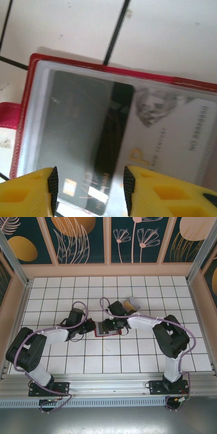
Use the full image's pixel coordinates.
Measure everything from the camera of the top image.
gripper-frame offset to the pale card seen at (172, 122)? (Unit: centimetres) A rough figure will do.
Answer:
You'd move 5 cm right, 2 cm up and 2 cm forward.
